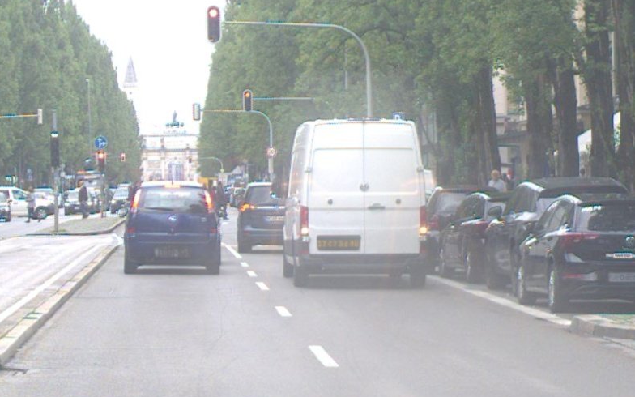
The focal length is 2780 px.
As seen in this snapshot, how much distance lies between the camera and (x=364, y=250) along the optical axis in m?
41.1

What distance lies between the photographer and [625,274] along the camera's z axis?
108 feet

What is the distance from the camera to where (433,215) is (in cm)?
4118

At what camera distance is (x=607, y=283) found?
108 feet

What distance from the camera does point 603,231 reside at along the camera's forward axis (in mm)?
33146

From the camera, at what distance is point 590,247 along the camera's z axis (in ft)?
109
